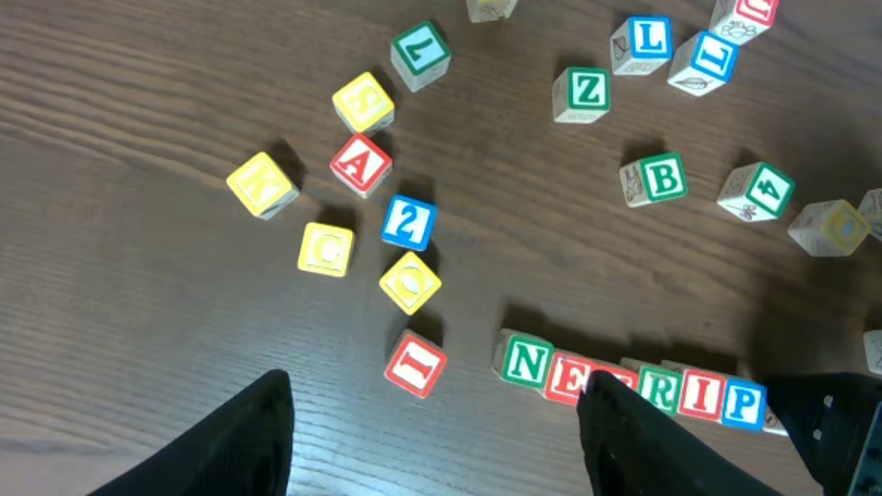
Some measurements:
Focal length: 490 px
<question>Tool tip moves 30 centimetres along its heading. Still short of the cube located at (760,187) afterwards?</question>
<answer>Nope.</answer>
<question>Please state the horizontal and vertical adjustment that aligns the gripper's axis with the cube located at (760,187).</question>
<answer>Aligning the claw with the cube located at (760,187) in the end effector's frame takes 22.8 centimetres right and 5.0 centimetres down.</answer>
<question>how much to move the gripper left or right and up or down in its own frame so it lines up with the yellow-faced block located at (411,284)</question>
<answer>To center the yellow-faced block located at (411,284) on the tool axis, the gripper moves 1.4 centimetres left and 9.5 centimetres down.</answer>
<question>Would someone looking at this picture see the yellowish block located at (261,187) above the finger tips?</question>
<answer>Yep.</answer>
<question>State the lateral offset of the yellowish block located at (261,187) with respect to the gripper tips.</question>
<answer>Lining my fingers up with the yellowish block located at (261,187) takes a sideways move of 10.6 centimetres left.</answer>
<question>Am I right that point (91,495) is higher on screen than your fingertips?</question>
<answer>Nope.</answer>
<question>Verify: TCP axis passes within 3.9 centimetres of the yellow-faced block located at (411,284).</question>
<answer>Nope.</answer>
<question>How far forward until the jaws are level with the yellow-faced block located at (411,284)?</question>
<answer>The forward offset of the yellow-faced block located at (411,284) from the gripper's fingertips along the tool axis is 18.9 centimetres.</answer>
